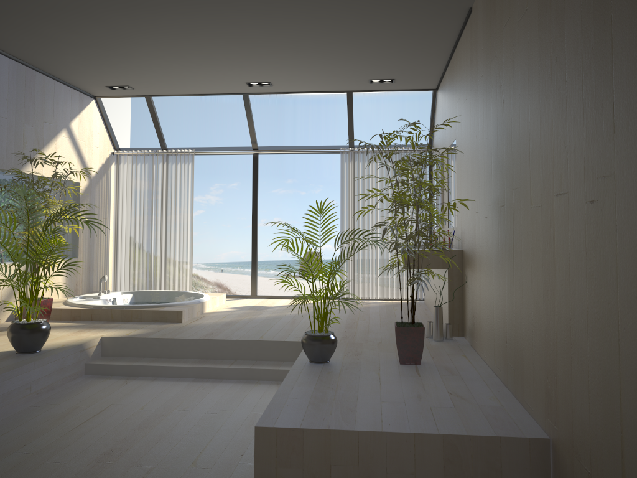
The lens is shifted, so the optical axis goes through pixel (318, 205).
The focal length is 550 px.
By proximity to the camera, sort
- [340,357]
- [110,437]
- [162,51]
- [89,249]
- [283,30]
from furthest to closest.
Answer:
1. [89,249]
2. [162,51]
3. [283,30]
4. [340,357]
5. [110,437]

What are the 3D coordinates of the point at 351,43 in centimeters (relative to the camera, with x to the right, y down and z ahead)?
(32, -157, 534)

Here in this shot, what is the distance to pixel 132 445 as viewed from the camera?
120 inches

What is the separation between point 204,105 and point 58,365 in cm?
1433

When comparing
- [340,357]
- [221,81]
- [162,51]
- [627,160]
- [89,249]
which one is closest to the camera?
[627,160]

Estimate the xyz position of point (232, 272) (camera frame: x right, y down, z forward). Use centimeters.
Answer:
(-277, 215, 1772)

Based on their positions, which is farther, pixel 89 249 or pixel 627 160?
pixel 89 249

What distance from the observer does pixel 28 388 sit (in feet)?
12.6

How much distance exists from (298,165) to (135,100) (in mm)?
5409

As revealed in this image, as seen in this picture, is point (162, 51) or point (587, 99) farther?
point (162, 51)

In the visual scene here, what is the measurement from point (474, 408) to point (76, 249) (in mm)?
5733

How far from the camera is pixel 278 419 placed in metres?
2.72

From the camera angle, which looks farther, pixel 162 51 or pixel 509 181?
pixel 162 51

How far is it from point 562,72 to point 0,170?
5439 millimetres

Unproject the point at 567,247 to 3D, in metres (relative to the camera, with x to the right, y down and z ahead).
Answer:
(1.02, 0.17, 2.26)

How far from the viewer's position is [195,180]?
17.5m

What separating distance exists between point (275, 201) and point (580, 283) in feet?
52.9

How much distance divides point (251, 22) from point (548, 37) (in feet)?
9.66

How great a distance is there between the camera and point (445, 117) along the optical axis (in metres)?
6.21

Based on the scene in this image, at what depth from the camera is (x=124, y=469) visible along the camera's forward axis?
2.75 metres

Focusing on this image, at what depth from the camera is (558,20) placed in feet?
7.75

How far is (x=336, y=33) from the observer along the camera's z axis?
16.6ft

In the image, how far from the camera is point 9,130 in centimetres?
571
